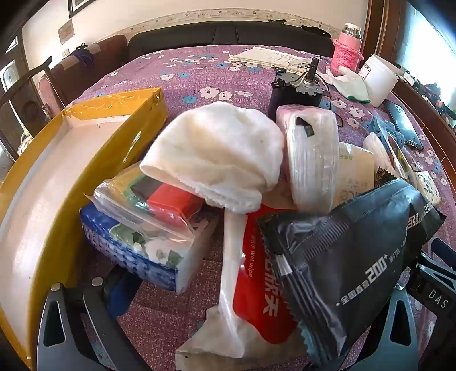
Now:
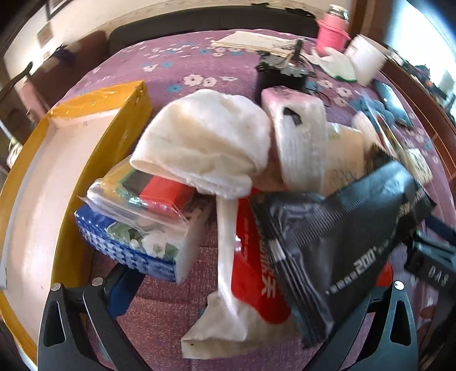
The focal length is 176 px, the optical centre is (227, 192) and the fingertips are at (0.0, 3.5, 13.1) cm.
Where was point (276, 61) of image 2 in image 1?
[291, 79]
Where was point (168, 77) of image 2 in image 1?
[184, 88]
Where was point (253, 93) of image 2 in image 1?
[268, 110]
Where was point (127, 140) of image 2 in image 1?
[138, 145]
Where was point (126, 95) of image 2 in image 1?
[143, 100]
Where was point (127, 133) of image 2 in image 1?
[139, 138]
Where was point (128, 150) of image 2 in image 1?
[137, 155]
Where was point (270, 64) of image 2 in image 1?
[286, 81]
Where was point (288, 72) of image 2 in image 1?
[303, 90]
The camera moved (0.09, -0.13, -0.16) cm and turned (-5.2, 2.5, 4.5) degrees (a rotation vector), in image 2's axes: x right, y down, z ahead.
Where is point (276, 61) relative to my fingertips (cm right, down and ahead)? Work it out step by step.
Same point in image 1: (291, 79)
Lens distortion: too large to triangulate
Depth ≈ 14.4 cm
Right of the camera ≈ 5.2 cm
Down from the camera ≈ -13.9 cm
From the fingertips = (right, down, depth) − fingertips = (5.2, -13.9, 14.4) − (0.0, 3.5, 13.1) = (5.2, -17.4, 1.3) cm
Is that point where the fingertips would close? no
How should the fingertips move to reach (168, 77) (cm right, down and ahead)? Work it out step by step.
Same point in image 1: (184, 88)
Lens distortion: too large to triangulate
Depth ≈ 22.1 cm
Right of the camera ≈ -9.3 cm
Down from the camera ≈ -17.9 cm
From the fingertips = (right, down, depth) − fingertips = (-9.3, -17.9, 22.1) − (0.0, 3.5, 13.1) = (-9.3, -21.4, 9.0) cm
Is that point where the fingertips would close? no
